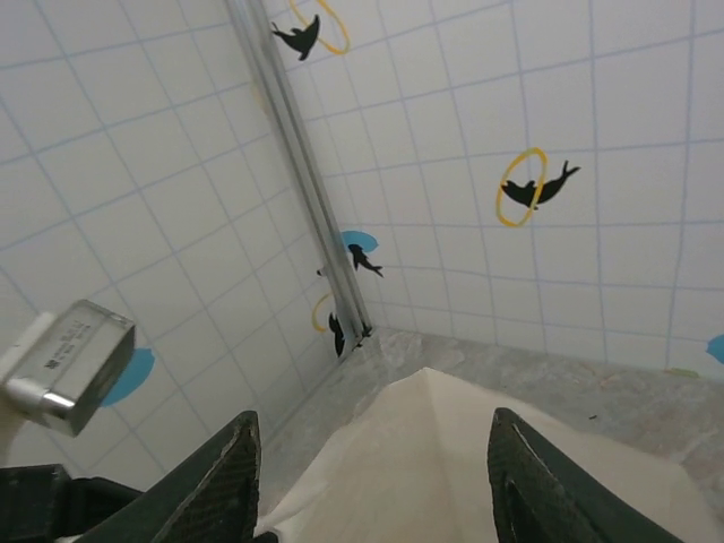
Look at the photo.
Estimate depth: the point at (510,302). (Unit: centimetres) Around 63.9 cm.
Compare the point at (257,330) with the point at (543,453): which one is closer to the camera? The point at (543,453) is closer to the camera.
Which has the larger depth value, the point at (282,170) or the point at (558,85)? I'd go with the point at (282,170).
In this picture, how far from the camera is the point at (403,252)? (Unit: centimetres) Somewhere near 70.4 cm.
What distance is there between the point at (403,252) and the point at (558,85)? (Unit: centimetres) The distance is about 32.7 cm.
